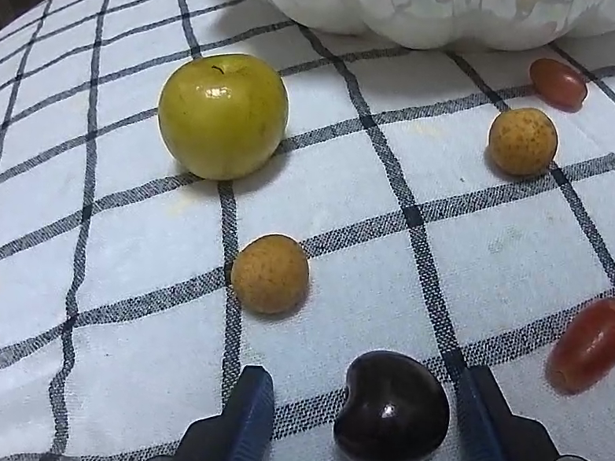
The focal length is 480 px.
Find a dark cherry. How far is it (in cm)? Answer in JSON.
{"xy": [394, 416], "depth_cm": 10.3}
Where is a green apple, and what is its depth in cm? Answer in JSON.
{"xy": [223, 108], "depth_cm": 14.9}
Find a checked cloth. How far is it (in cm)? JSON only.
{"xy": [49, 321], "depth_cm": 14.3}
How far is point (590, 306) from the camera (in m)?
0.13
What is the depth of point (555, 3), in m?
0.16
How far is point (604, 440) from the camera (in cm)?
11.3
